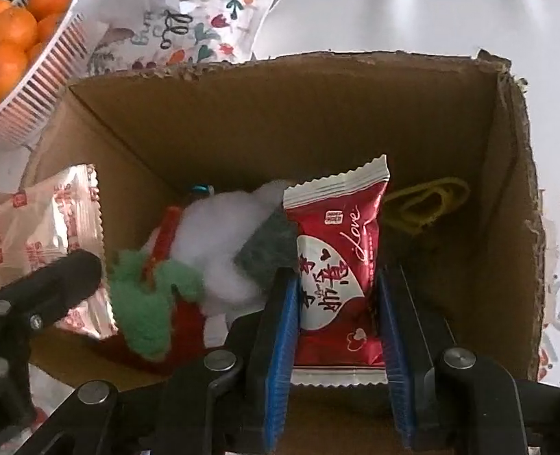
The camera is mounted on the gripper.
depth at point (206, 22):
13.0 inches.
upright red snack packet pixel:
(335, 253)
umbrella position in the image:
Can't see any umbrella.
